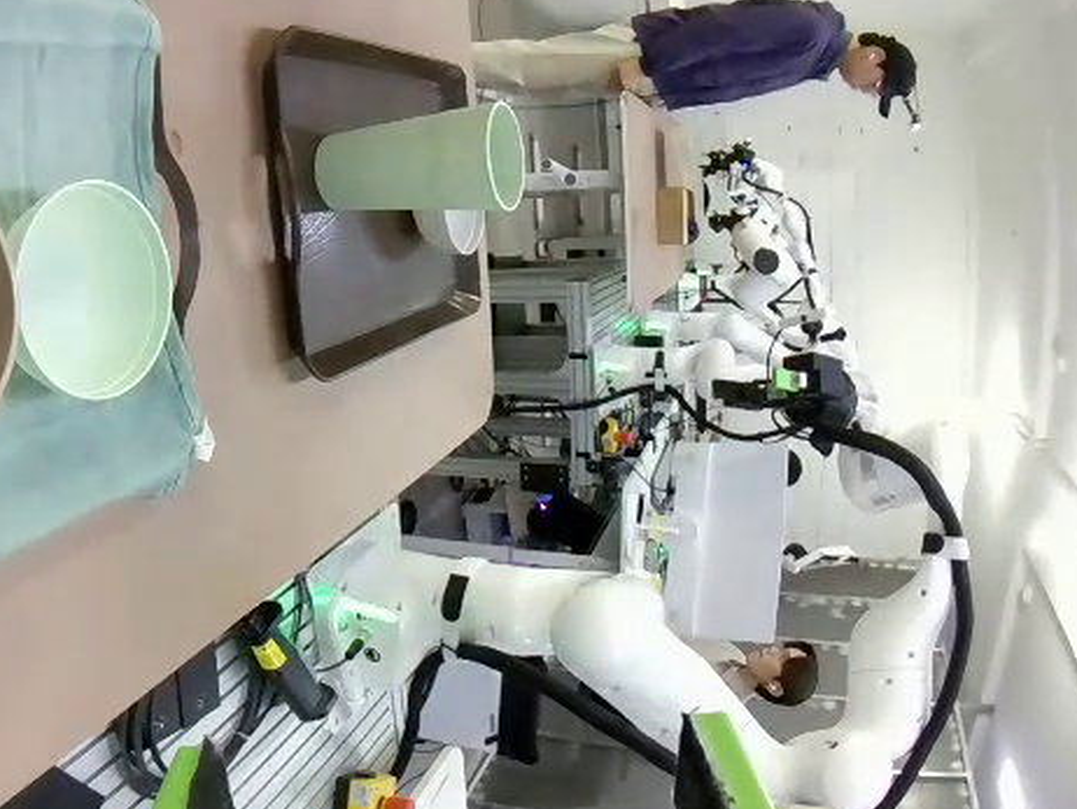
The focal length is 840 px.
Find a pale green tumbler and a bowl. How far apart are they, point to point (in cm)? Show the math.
Pale green tumbler: at (451, 159), depth ≈ 61.5 cm
Bowl: at (87, 248), depth ≈ 41.7 cm
Offset in the image plane ≈ 22.9 cm
Depth offset = 61.5 - 41.7 = 19.8 cm
Distance = sqrt(offset in the image plane^2 + depth offset^2) = sqrt(22.9^2 + 19.8^2) = 30.3 cm
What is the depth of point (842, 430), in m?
0.93
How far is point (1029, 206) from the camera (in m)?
3.28
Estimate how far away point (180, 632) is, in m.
0.57
